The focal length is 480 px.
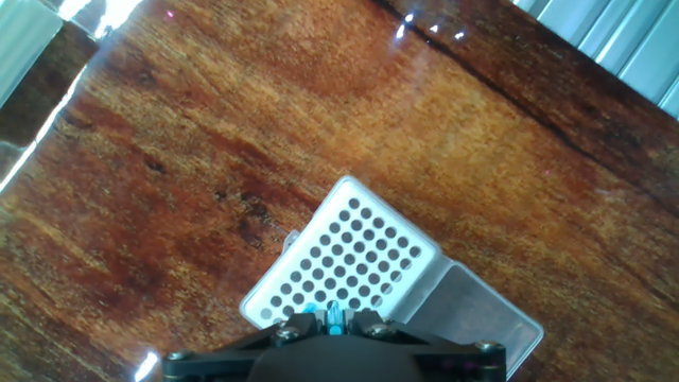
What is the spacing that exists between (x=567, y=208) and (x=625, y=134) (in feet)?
0.244

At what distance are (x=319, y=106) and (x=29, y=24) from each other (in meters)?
0.232

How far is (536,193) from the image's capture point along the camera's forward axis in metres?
0.377

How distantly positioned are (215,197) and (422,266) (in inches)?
6.72

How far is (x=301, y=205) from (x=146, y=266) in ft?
0.429

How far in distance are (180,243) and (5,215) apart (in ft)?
0.459

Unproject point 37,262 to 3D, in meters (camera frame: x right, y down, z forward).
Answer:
(-0.240, 0.060, 0.378)

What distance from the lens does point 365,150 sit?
0.378m

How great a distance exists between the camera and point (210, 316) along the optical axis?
37.7 cm

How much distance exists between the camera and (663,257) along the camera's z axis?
0.376m

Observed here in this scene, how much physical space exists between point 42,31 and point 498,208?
1.256 ft

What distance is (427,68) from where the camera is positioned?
379 millimetres

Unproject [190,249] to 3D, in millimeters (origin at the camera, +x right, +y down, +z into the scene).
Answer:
(-120, 50, 378)

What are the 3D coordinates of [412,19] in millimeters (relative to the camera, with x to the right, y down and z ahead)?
(55, -132, 380)

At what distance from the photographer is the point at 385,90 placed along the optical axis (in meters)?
0.379

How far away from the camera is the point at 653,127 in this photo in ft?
1.239

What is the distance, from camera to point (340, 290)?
320 millimetres

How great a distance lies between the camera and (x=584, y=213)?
37.7cm
